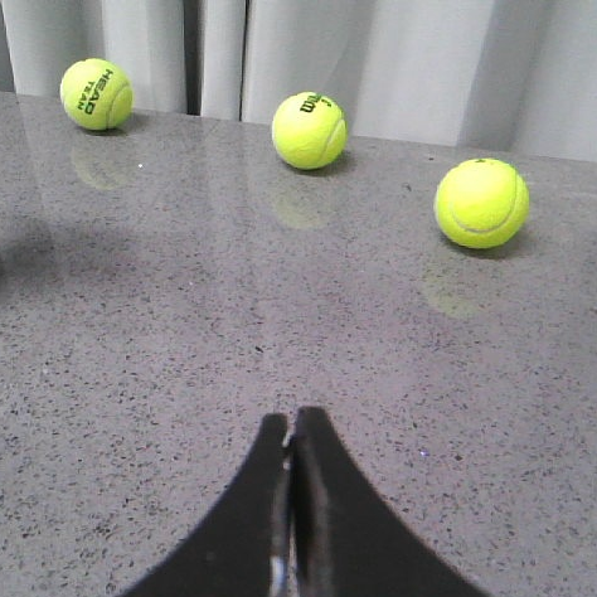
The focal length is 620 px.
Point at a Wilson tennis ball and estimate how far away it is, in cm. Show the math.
Position in the image: (483, 195)
Edges: (435, 203), (528, 203)
Span in pixels = 528 − 435 = 93 px
Physical span ≈ 6.5 cm
Distance from the camera = focal length × physical span / span in pixels = 620 × 6.5 / 93 = 43.3 cm
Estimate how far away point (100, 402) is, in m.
0.32
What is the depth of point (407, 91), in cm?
64.8
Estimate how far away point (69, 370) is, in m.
0.34
